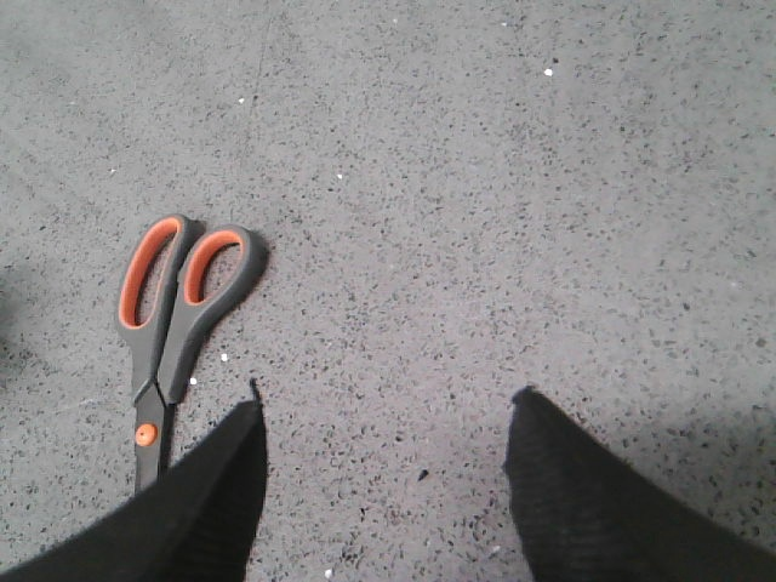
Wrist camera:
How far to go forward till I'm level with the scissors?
16.3 cm.
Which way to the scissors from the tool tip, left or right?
Left.
